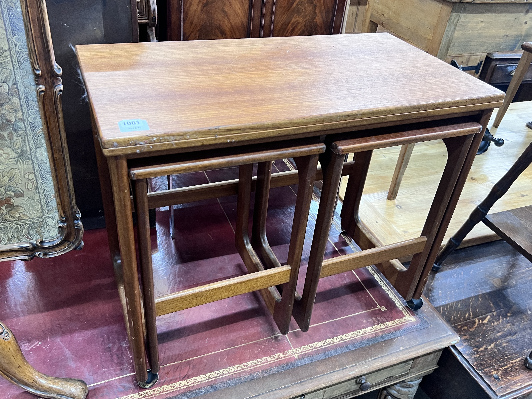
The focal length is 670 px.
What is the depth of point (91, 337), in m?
1.471
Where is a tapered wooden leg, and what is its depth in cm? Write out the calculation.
Position in the image: (128, 261)
Edge pixels: (117, 156), (142, 383)
Apparent size = sqrt((142 - 117)**2 + (383 - 156)**2) = 228 px
True size ~ 41.3 cm
Distance from the camera = focal length * true size / apparent size = 670 * 41.3 / 228 = 121.4 cm
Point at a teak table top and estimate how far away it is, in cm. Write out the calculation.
Position in the image: (267, 88)
Edge pixels: (89, 94), (504, 94)
Apparent size = 504 - 89 = 415 px
True size ~ 79.6 cm
Distance from the camera = focal length * true size / apparent size = 670 * 79.6 / 415 = 128.5 cm
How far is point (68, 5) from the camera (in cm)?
142.2
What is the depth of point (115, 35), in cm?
150.6
